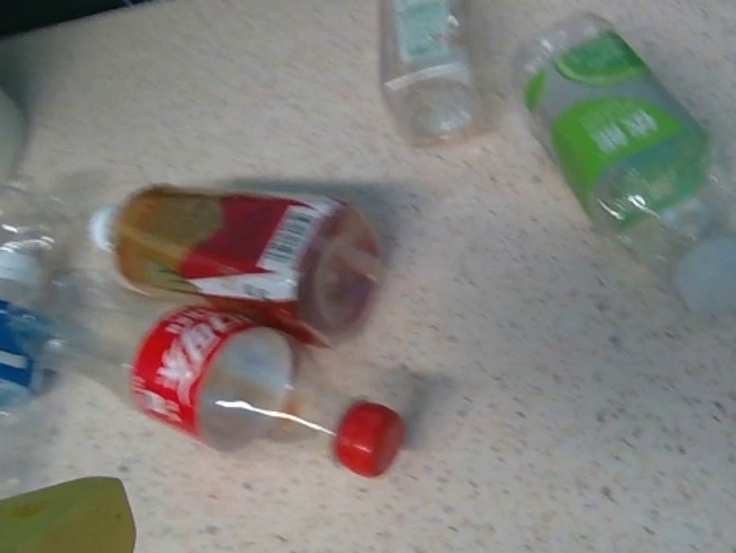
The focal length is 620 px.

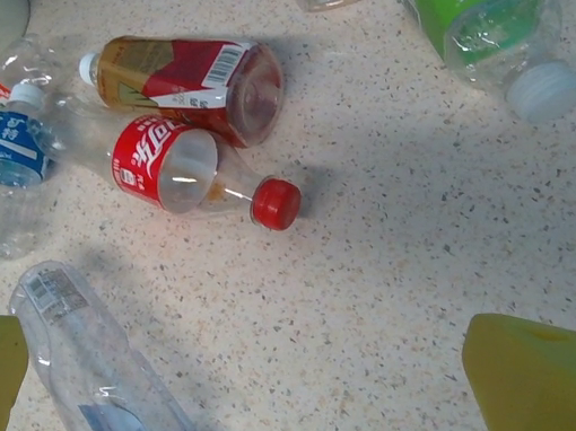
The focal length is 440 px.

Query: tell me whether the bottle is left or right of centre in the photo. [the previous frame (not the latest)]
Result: right
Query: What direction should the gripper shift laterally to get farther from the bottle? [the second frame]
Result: left
